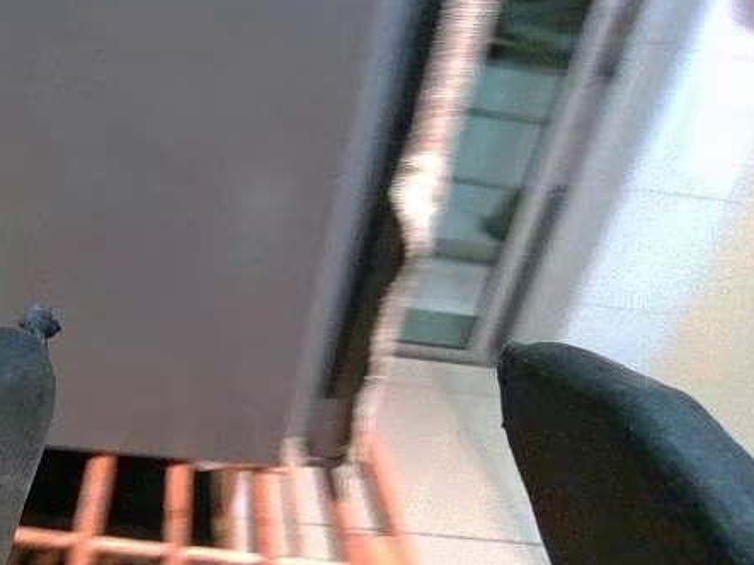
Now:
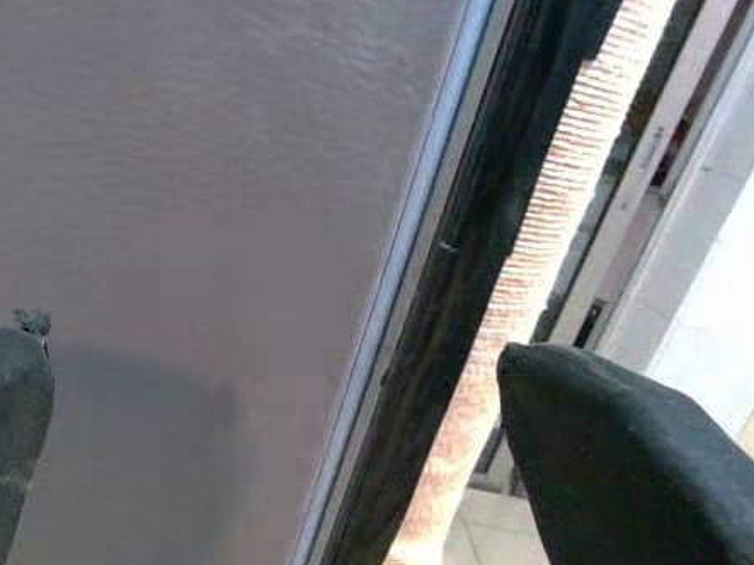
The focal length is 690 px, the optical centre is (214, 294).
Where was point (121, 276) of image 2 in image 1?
out of view
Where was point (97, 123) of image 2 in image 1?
out of view
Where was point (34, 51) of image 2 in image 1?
out of view
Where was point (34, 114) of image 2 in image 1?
out of view
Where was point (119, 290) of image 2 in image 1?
out of view
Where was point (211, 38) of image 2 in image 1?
out of view
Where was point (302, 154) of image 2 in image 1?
out of view
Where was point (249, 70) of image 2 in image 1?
out of view
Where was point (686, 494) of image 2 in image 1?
on the gripper
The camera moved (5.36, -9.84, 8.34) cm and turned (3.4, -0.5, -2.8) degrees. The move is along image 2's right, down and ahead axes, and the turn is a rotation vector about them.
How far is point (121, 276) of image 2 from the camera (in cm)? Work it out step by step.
In image 1: out of view, so can't triangulate
Estimated depth: about 16.0 cm
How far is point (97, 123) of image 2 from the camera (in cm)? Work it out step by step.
In image 1: out of view, so can't triangulate
Estimated depth: about 14.4 cm
